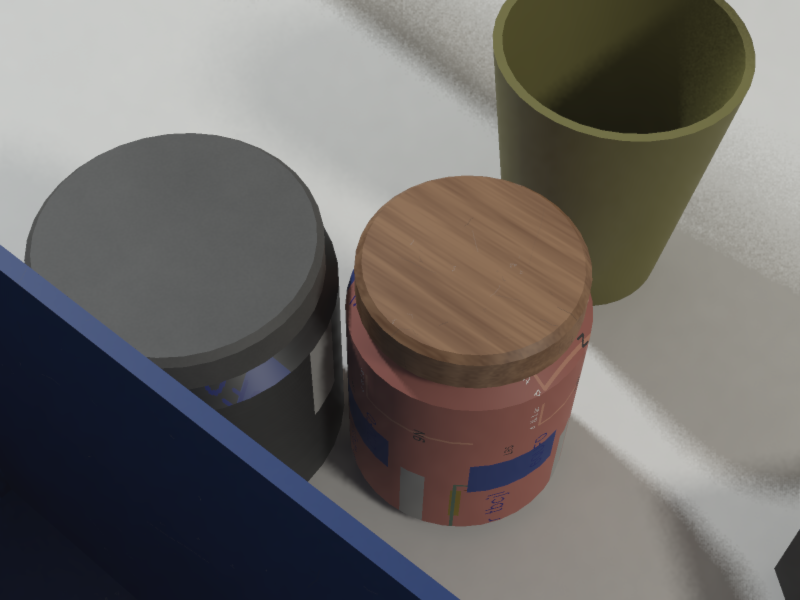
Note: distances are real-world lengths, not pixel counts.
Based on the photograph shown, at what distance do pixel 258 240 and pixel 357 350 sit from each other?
0.041 m

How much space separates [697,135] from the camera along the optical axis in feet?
1.189

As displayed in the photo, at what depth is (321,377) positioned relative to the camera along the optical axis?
36.2 centimetres

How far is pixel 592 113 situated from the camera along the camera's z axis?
1.468ft

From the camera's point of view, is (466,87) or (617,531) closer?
(617,531)

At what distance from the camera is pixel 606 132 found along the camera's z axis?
35.9 cm

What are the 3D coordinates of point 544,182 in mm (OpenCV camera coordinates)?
(46, -37, 390)

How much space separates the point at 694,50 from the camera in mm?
409

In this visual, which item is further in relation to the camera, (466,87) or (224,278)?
(466,87)

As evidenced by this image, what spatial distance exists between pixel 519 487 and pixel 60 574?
0.471ft

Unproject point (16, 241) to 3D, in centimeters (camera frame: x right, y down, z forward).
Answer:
(-14.2, -2.2, 45.9)

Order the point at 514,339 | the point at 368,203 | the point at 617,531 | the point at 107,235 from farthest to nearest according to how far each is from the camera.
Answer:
the point at 368,203 → the point at 617,531 → the point at 107,235 → the point at 514,339

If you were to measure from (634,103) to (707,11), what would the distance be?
1.97 inches

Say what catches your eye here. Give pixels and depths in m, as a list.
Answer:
- cup (618,91): 0.438 m

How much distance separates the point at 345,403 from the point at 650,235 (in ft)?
0.383

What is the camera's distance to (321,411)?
0.376 meters

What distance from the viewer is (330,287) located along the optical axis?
1.163ft

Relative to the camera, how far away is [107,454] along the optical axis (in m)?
0.280
